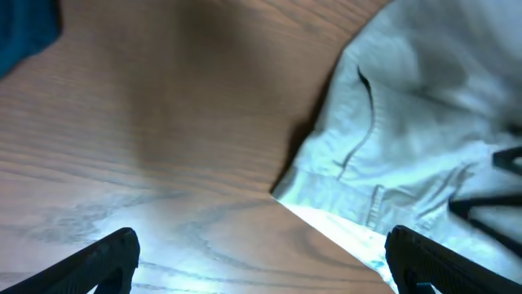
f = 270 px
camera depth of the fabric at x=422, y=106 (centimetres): 32.9
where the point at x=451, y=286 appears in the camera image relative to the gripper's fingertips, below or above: below
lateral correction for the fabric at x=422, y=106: right
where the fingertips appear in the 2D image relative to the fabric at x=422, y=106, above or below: below
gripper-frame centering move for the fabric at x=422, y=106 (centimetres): right 20.0; down 2.7
